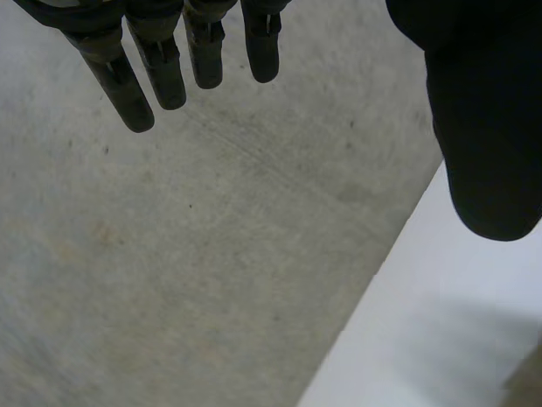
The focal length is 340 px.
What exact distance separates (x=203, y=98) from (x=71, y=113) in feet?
0.695

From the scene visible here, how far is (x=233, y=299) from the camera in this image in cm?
54.9

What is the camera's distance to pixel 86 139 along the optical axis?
0.549 metres

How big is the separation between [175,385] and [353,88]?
56.8 centimetres

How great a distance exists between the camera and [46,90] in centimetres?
55.1

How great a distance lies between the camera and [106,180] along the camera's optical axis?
1.793 feet

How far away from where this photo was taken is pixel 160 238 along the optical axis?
1.793 feet

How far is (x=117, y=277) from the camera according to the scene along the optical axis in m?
0.536

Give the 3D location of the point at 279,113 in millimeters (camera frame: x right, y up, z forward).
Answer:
(14, 151, 579)

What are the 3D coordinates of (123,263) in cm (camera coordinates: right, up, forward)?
(-23.2, -9.4, 53.9)

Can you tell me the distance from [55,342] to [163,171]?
31.1 cm

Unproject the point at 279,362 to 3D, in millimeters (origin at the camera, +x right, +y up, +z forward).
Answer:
(13, -256, 546)

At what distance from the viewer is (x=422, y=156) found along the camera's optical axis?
591mm

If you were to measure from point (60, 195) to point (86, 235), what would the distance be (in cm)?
7.4

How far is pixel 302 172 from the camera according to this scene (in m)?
0.575

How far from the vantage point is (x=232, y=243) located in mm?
556

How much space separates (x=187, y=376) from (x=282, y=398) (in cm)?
15.5

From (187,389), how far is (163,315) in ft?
0.402
